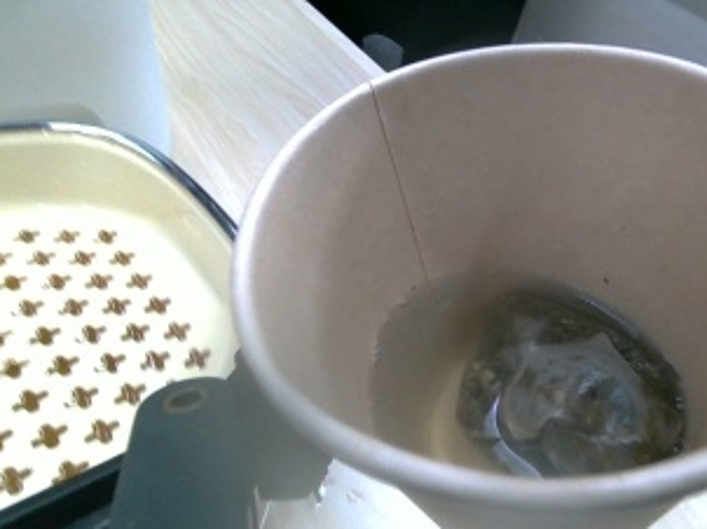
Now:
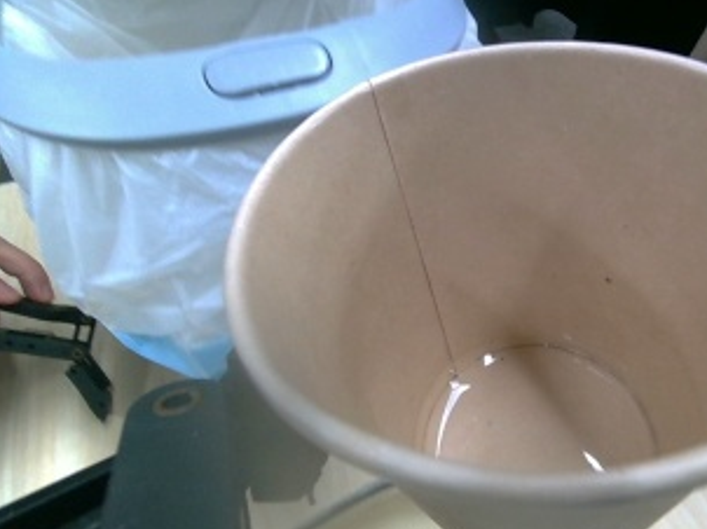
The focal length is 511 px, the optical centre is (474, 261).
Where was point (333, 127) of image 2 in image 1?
moved
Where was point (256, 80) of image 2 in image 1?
out of view
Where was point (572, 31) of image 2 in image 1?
[399, 54]
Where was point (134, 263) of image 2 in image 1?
out of view
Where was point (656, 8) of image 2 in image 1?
[469, 23]
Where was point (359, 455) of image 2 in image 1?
on the gripper
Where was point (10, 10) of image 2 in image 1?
out of view
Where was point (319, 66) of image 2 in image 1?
out of view
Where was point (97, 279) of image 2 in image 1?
out of view
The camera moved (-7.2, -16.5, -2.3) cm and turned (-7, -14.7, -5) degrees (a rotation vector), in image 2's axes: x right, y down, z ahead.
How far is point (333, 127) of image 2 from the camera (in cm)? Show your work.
In image 1: it moved, so can't triangulate
Depth by eye ≈ 8.8 cm
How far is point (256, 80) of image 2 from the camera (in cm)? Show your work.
In image 1: out of view, so can't triangulate
Depth by eye ≈ 16.7 cm
